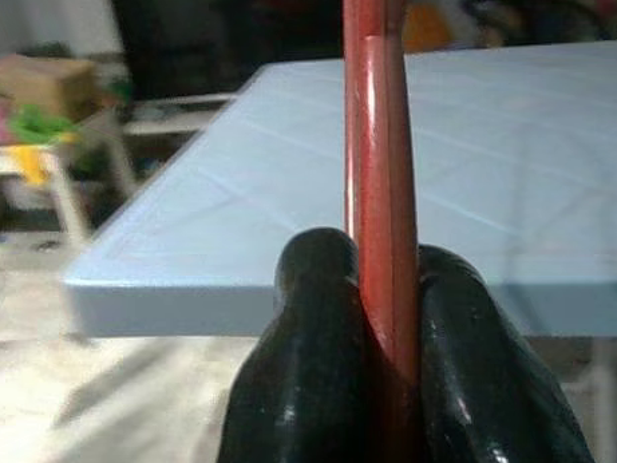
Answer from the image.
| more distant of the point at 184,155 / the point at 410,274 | point at 184,155 |
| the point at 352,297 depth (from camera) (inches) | 2.9 |
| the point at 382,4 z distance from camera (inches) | 3.9 |
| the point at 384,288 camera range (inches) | 2.9 |
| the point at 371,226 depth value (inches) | 3.1 |
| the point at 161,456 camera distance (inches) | 44.7 |
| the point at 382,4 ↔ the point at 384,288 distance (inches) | 2.3 |
